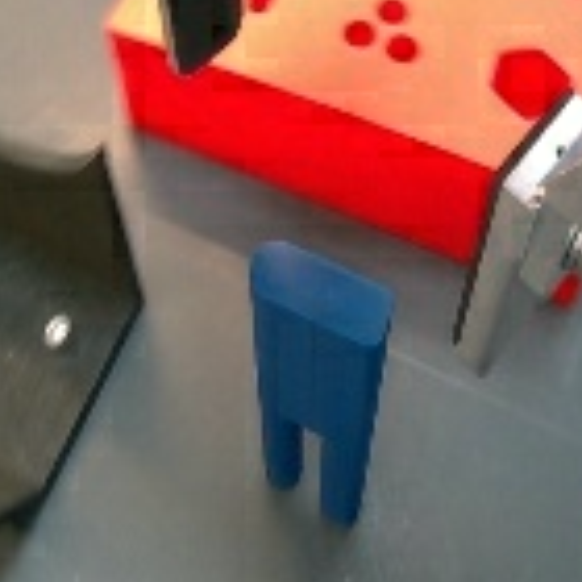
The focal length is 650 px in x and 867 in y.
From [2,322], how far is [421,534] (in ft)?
0.616

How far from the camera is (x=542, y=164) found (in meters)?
0.107

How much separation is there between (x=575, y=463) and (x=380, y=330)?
134 mm

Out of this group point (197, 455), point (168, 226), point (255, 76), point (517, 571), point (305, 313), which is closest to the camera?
point (305, 313)

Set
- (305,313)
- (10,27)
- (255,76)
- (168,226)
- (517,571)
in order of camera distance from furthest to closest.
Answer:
(10,27) → (168,226) → (255,76) → (517,571) → (305,313)

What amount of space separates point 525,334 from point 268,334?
147mm

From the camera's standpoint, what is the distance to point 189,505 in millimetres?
252

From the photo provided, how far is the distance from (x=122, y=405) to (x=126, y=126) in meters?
0.123

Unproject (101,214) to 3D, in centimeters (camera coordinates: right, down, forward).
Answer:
(-7.2, -2.2, 25.0)

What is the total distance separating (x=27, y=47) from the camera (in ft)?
1.204

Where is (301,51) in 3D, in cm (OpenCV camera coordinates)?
(0.5, -8.0, 28.8)

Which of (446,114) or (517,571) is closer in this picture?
(517,571)

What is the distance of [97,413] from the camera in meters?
0.270

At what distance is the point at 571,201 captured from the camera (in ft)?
0.331

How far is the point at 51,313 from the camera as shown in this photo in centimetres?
28.3

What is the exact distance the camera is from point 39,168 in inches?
9.77

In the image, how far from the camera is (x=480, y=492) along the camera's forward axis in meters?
0.252

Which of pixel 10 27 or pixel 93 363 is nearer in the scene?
pixel 93 363

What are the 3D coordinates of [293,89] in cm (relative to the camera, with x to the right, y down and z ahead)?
(0.1, -6.5, 27.8)

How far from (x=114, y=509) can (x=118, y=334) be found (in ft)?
0.185

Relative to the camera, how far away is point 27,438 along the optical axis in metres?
0.258

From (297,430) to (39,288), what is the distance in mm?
133

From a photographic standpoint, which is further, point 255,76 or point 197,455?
point 255,76
